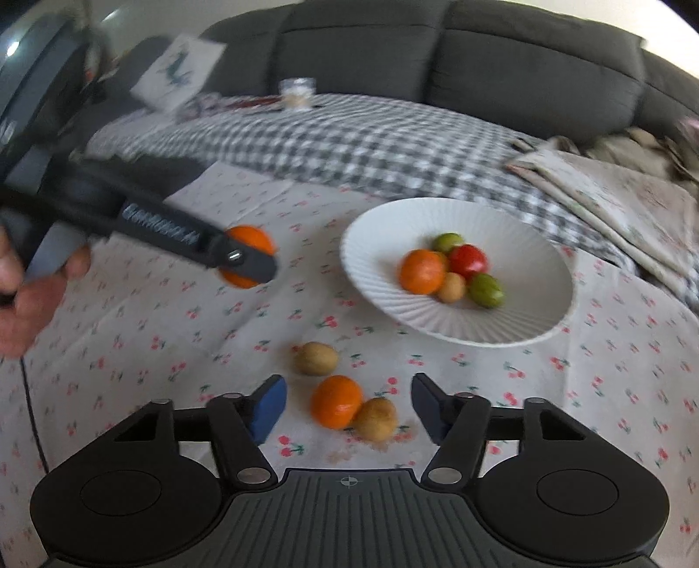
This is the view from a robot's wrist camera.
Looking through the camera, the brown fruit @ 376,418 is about 183mm away.
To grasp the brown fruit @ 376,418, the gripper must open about 26mm.
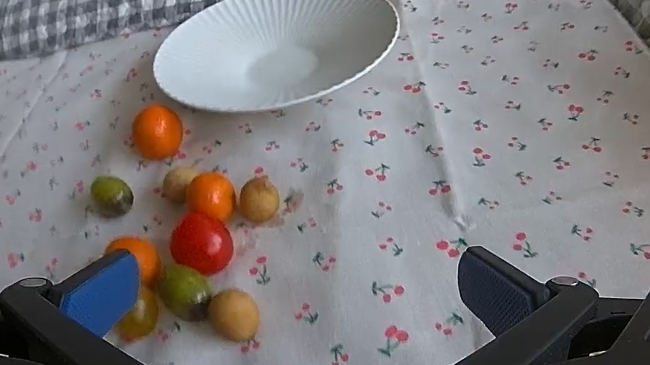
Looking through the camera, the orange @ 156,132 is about 359mm away.
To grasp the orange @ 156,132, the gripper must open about 41mm.
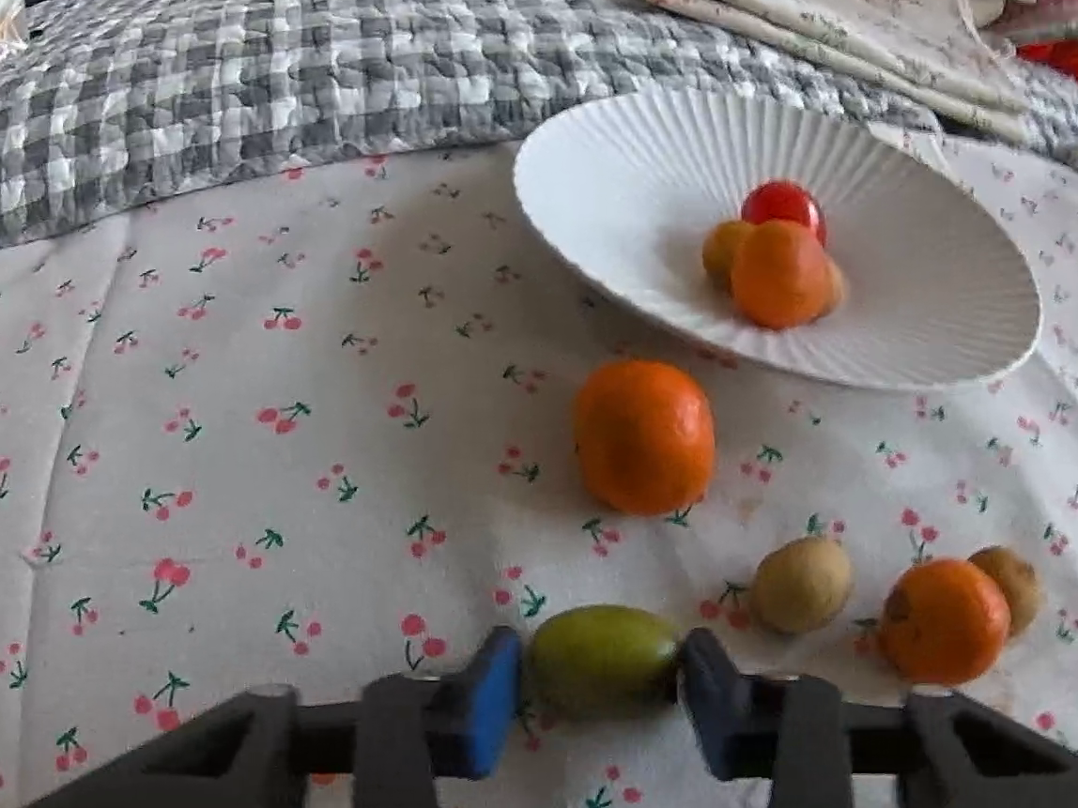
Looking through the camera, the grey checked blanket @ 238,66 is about 273mm away.
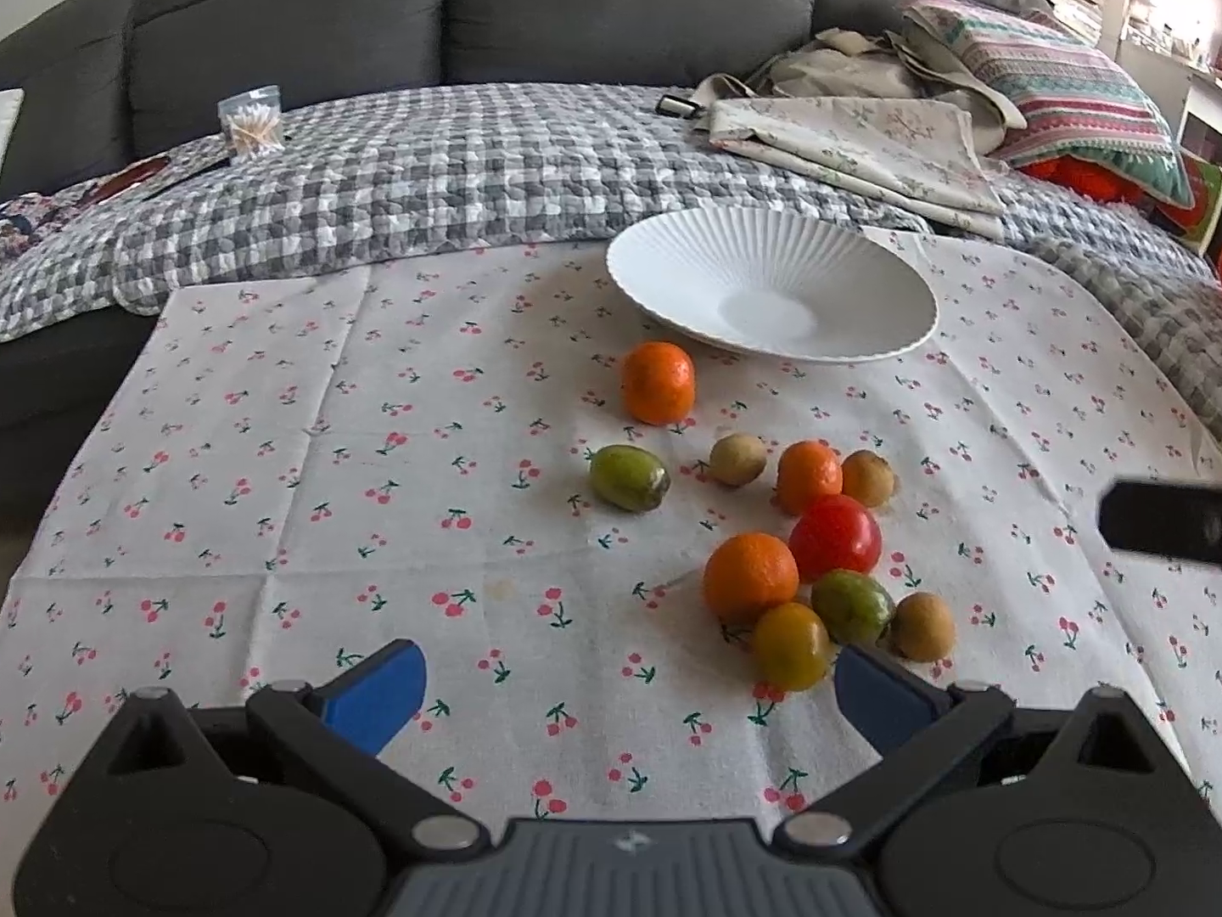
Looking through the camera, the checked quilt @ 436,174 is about 454mm away.
